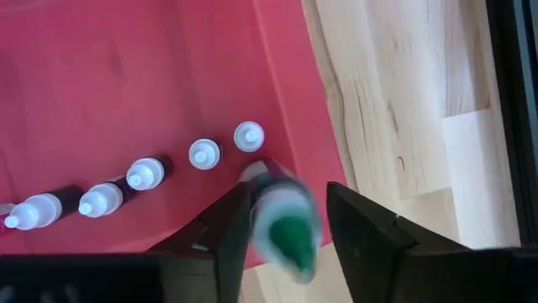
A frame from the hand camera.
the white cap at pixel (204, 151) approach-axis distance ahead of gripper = 4.4 centimeters
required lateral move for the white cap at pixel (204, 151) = left
